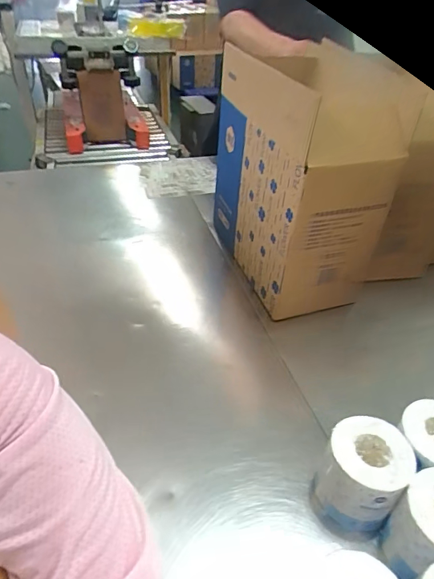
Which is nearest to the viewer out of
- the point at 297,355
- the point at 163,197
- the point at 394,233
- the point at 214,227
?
the point at 297,355

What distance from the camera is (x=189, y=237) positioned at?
1102 mm

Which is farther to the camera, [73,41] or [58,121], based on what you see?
[58,121]

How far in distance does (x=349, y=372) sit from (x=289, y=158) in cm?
42.4

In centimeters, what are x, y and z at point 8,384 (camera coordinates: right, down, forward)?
(-11.5, 5.3, 23.1)

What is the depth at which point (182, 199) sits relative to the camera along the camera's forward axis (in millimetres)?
1274

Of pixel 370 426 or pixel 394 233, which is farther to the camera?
pixel 394 233

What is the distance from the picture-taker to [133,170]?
1401 millimetres

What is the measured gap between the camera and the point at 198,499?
1.883 ft

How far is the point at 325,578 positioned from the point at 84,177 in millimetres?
1203

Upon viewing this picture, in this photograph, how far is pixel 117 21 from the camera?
2058mm

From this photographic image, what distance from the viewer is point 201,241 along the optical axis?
107.6 centimetres

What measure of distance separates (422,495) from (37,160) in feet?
6.473

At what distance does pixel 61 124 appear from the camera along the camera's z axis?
2.217 m

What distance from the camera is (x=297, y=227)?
0.716 m

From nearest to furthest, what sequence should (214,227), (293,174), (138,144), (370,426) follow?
(370,426), (293,174), (214,227), (138,144)

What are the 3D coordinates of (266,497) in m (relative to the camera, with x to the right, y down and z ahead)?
(0.067, 0.283, 0.567)

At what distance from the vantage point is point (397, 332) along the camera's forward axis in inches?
34.33

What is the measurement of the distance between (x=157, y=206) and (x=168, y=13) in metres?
1.719

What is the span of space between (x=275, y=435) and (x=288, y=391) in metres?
0.090

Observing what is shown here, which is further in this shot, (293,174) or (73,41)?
(73,41)

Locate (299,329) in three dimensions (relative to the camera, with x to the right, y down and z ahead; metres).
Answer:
(0.167, 0.081, 0.844)

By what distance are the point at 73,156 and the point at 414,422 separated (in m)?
1.921
